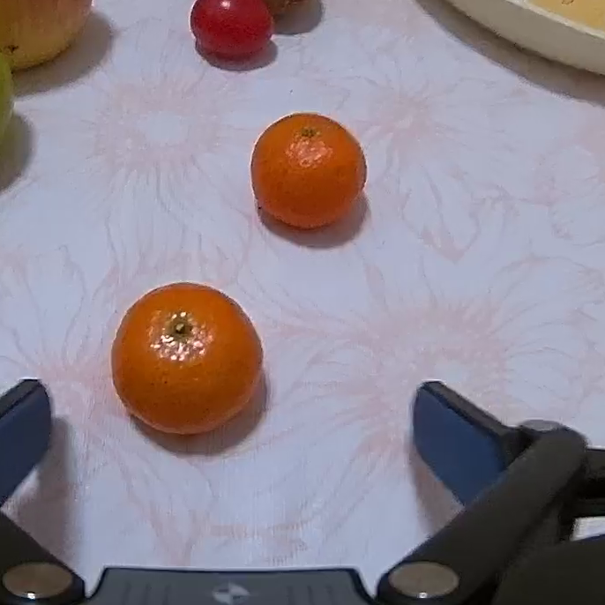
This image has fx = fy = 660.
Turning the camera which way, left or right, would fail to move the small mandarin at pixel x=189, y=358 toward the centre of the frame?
Right
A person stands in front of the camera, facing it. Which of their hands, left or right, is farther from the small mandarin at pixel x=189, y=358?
Left
